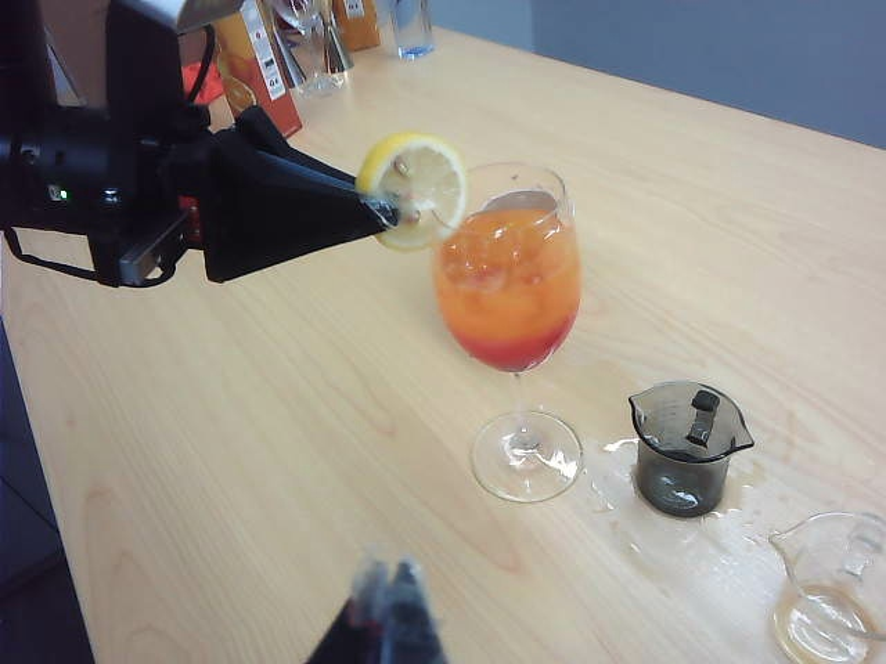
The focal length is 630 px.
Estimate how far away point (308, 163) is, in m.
0.289
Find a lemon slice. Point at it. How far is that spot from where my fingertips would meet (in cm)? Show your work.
Where the fingertips would meet: pixel (392, 575), depth ≈ 9.6 cm
Lemon slice: pixel (410, 169), depth ≈ 28.1 cm
Forward = object depth - fingertip depth = 28.1 - 9.6 = 18.5 cm
Right of the fingertips ≈ -0.9 cm
Down from the fingertips ≈ -10.9 cm
Straight-line distance = √(forward² + right² + down²) = √(18.5² + (-0.9)² + (-10.9)²) = 21.5 cm
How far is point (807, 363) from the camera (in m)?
0.446
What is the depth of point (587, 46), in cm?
228.1
